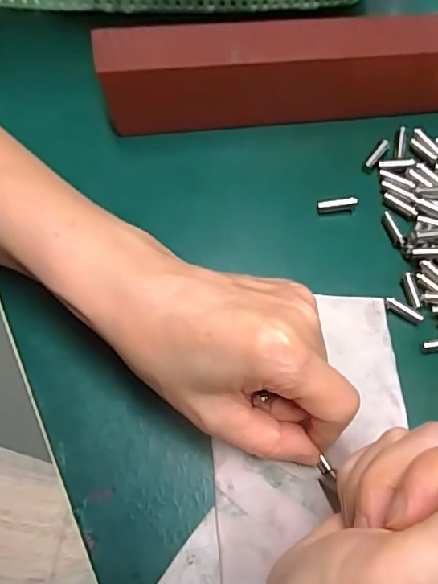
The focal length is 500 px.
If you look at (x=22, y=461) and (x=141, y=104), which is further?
(x=22, y=461)

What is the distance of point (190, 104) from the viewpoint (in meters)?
0.306

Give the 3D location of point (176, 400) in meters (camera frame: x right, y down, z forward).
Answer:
(-0.016, 0.044, 0.202)

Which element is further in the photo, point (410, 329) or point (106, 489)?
point (410, 329)

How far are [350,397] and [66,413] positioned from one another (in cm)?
13.0

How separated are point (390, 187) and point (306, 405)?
0.157 metres

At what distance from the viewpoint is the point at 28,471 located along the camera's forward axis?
397 mm

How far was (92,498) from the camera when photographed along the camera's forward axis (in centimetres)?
21.8

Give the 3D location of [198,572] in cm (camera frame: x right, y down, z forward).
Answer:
(-1.0, 11.8, 19.6)

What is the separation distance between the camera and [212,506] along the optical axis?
0.695 feet

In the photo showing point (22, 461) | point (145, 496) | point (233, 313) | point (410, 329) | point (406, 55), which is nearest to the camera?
point (233, 313)

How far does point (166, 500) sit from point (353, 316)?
0.127 metres

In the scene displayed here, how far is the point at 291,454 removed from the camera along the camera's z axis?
20.5 cm

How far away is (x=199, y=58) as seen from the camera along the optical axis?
290mm

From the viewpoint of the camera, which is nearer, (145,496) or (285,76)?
(145,496)

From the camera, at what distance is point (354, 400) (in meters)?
0.186

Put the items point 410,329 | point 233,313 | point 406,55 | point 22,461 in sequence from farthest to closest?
1. point 22,461
2. point 406,55
3. point 410,329
4. point 233,313

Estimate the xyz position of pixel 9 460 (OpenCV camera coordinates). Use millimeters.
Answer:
(-158, 135, 408)

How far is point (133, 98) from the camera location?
0.301m

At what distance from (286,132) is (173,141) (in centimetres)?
6.3

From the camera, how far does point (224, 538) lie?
0.200 metres

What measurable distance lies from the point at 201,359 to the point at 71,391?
3.32 inches

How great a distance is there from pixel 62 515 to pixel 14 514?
0.032m
